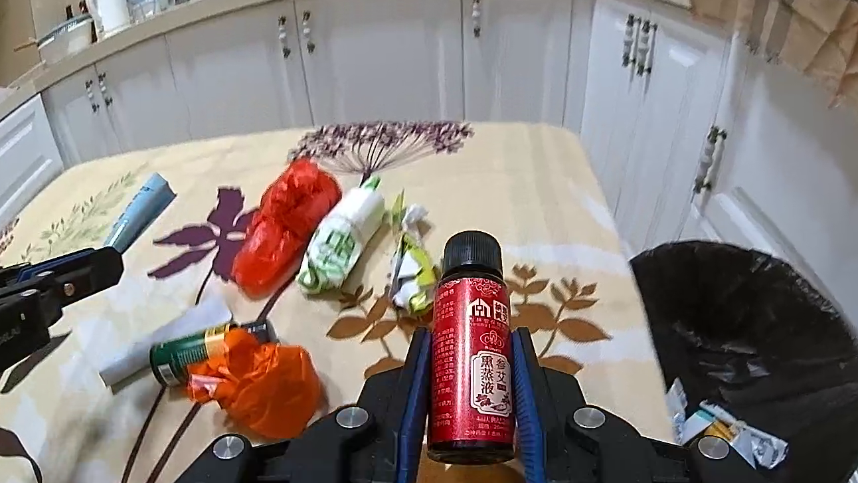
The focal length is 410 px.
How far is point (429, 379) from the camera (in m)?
0.103
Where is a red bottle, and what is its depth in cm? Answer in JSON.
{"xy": [473, 420], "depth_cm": 9.2}
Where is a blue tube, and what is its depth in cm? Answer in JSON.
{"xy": [156, 196], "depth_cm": 17.1}
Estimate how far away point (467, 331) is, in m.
0.107
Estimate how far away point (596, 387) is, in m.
0.167
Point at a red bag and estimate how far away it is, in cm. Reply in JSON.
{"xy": [303, 196], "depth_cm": 22.9}
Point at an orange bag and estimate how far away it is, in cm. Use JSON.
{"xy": [266, 387], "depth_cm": 13.4}
